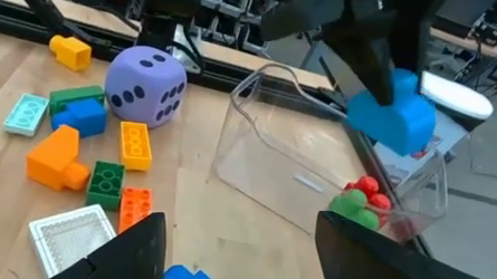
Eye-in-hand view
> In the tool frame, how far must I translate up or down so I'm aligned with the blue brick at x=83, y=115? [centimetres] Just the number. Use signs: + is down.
3.8
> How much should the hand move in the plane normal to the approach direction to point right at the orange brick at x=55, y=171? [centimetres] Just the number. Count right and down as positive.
[-15.7, 7.4]
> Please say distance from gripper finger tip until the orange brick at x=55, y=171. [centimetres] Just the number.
28.6
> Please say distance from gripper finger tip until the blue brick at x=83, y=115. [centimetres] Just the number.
35.0
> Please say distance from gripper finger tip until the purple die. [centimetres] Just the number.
35.6
